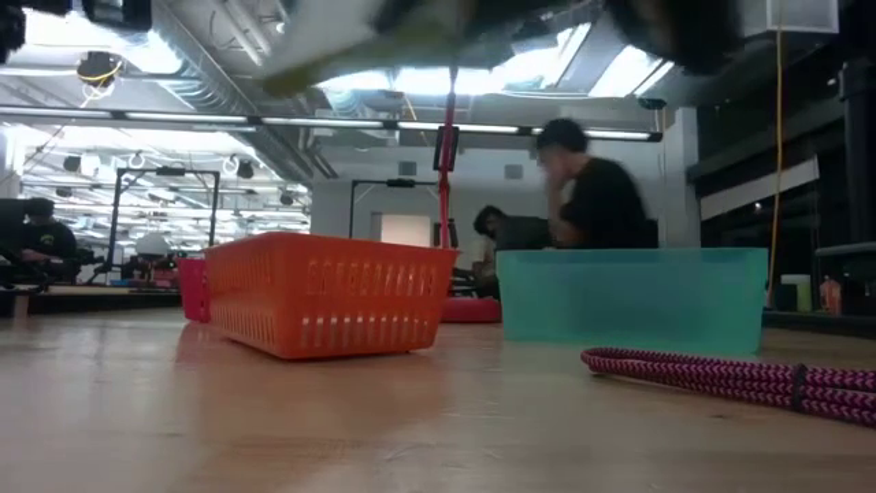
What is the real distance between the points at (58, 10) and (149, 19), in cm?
5.9
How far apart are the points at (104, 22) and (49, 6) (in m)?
0.038
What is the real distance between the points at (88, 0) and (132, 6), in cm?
2.7
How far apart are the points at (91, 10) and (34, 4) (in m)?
0.050
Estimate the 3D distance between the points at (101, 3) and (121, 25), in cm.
2.1
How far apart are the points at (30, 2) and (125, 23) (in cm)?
5.7
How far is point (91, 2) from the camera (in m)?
0.292
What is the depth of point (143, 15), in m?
0.311
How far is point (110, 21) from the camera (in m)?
0.289
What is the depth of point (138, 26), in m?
0.305
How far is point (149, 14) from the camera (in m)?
0.309
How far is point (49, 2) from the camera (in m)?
0.249
